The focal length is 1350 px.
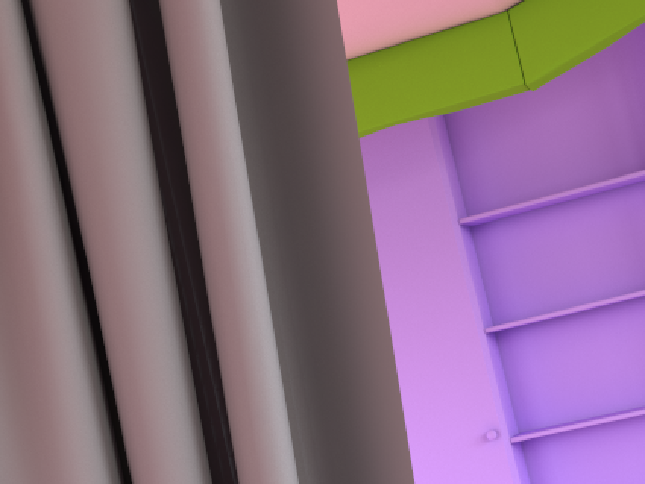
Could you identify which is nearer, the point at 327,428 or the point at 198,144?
the point at 198,144

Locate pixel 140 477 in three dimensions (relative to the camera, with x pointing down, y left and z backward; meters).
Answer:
(0.18, 0.14, -1.05)

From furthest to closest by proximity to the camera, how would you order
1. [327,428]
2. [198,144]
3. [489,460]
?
[489,460] → [327,428] → [198,144]

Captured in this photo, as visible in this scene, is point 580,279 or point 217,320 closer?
point 217,320

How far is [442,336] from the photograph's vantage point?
563 centimetres

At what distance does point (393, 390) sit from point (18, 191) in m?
0.34

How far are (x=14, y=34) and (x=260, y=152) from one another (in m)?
0.22

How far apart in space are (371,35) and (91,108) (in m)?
3.73

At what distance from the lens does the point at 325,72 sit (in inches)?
42.4

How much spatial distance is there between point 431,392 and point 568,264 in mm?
803

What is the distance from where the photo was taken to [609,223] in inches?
224

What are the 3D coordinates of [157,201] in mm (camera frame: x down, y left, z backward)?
(-31, 130, -1068)

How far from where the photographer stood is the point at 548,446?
18.8 feet

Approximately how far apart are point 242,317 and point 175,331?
0.07 m

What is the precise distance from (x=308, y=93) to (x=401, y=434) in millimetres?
289

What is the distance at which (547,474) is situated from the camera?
572cm

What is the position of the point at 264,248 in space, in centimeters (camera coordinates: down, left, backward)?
(1, 5, -117)

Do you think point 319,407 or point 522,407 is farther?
point 522,407

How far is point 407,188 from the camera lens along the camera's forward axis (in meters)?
5.70

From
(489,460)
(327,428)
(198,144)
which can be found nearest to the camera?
(198,144)

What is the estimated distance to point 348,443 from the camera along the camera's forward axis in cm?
111

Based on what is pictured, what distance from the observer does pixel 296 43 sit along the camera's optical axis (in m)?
1.12

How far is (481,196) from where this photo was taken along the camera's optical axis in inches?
231
